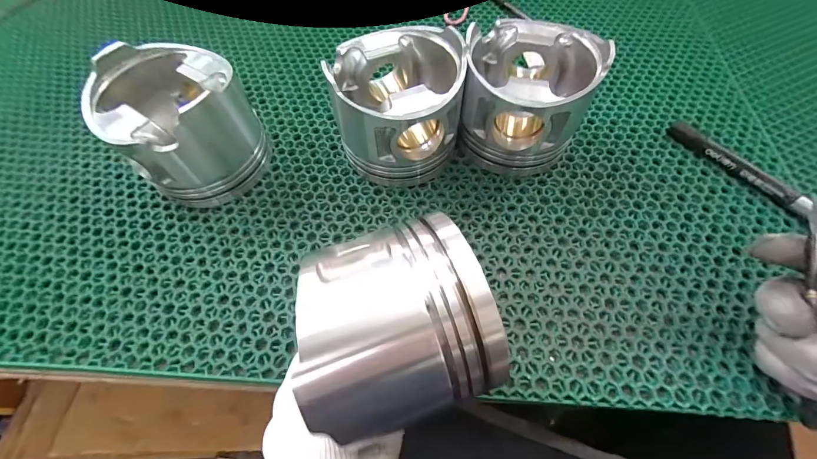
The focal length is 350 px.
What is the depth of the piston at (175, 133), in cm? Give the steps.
Opposite edges: (85, 124), (262, 124)
True span ≈ 15.6 cm
Span in the image = 262 − 85 = 177 px
Depth = focal length × true span ÷ span in the image = 350 × 15.6 ÷ 177 = 30.8 cm
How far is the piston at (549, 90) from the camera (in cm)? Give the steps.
Opposite edges: (466, 56), (615, 56)
True span ≈ 13.5 cm
Span in the image = 615 − 466 = 149 px
Depth = focal length × true span ÷ span in the image = 350 × 13.5 ÷ 149 = 31.7 cm
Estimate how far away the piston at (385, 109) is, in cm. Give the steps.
Opposite edges: (395, 27), (395, 186)
True span ≈ 14.3 cm
Span in the image = 186 − 27 = 159 px
Depth = focal length × true span ÷ span in the image = 350 × 14.3 ÷ 159 = 31.5 cm
